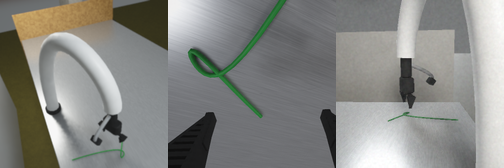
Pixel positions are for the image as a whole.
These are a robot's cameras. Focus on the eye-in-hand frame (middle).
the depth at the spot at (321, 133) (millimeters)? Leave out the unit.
221
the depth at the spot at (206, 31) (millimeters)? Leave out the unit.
135
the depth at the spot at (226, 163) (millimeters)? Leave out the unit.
298
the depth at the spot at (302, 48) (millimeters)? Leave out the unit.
137
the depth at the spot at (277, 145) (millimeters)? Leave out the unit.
250
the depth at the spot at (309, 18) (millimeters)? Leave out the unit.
120
